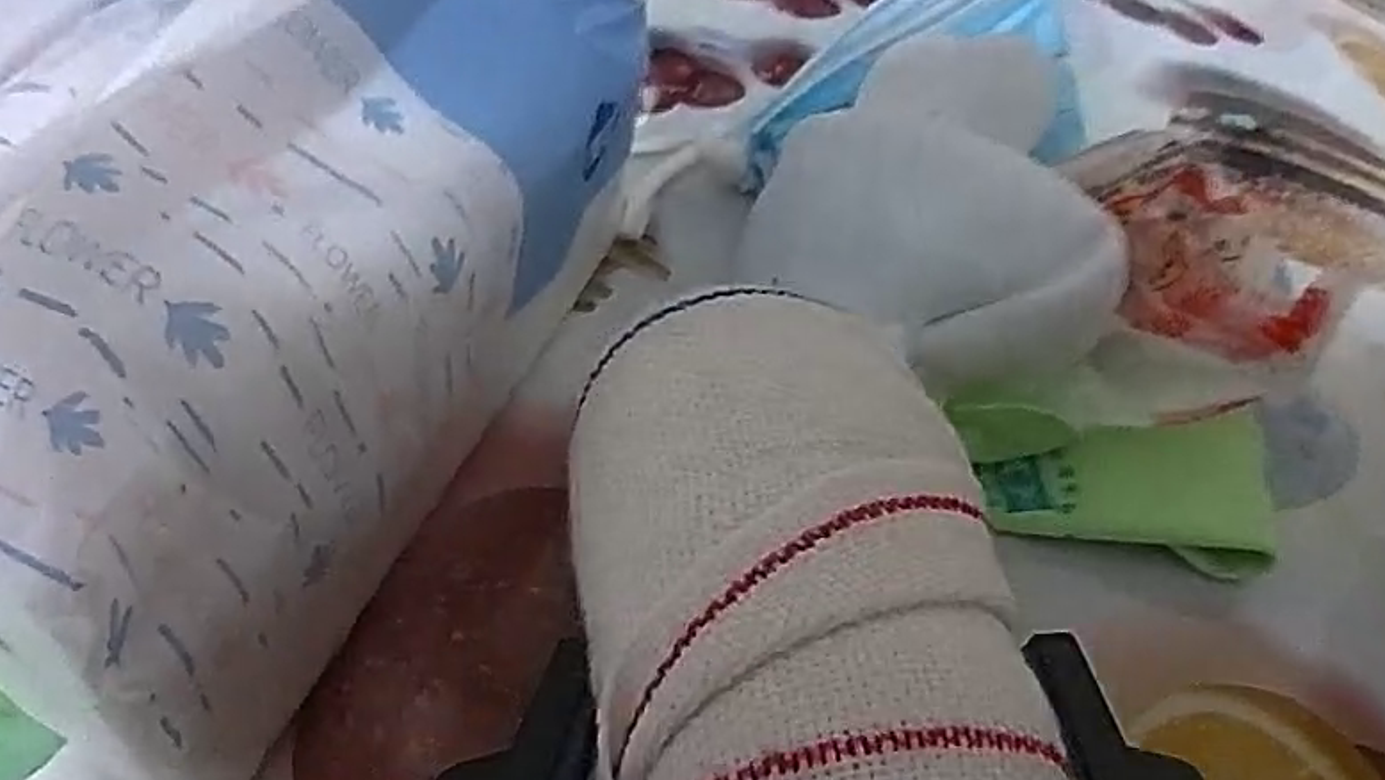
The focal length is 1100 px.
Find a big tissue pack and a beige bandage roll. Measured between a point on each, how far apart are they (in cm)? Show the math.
Big tissue pack: at (191, 383), depth ≈ 10.1 cm
Beige bandage roll: at (796, 597), depth ≈ 9.2 cm
Gap across the image ≈ 6.6 cm
Depth gap = 10.1 − 9.2 = 0.9 cm
Straight-line distance = √(gap across the image² + depth gap²) = √(6.6² + 0.9²) = 6.7 cm
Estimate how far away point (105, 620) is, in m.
0.09
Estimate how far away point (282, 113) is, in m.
0.12
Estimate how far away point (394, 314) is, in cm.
12.7
